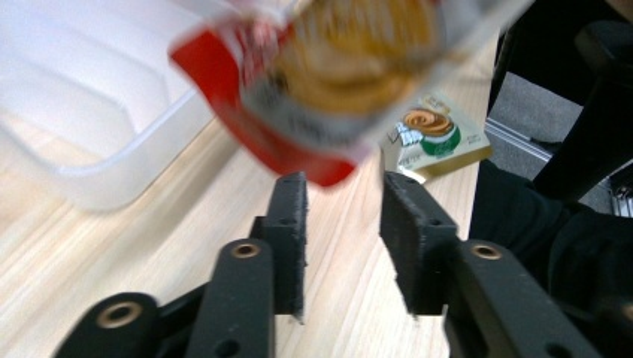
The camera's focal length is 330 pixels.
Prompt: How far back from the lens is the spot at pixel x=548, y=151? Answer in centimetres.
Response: around 142.0 cm

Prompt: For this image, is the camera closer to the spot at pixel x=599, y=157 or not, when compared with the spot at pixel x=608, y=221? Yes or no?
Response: no

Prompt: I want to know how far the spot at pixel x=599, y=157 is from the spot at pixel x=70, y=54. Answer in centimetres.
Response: around 51.8 cm

